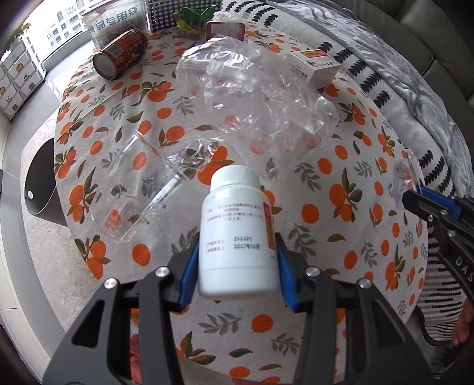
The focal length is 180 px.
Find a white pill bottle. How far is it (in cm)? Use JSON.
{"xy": [237, 249], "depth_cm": 8.3}
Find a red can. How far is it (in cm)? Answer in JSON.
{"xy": [114, 62], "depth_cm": 17.4}
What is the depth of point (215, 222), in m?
0.095
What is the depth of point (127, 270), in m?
0.137
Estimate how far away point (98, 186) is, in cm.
15.7
